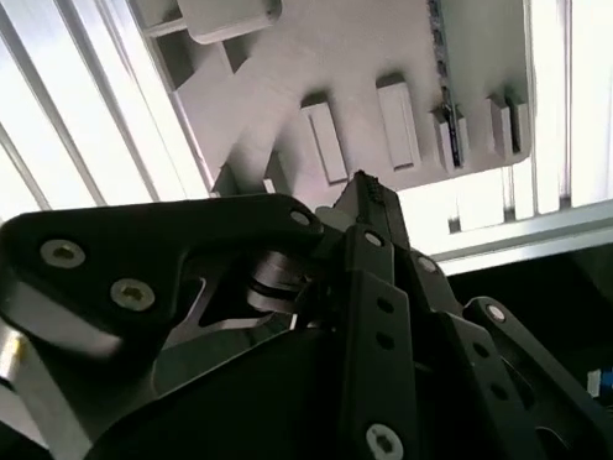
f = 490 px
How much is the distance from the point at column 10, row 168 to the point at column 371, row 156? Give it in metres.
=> Somewhere around 0.244m.
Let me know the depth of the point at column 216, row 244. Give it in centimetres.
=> 9.8cm, roughly.
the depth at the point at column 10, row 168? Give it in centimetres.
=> Maybe 34.1cm.
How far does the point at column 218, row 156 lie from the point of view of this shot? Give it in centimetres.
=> 32.4cm from the camera.
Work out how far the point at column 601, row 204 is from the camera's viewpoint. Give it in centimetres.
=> Approximately 33.5cm.
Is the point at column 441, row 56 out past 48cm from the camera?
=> no
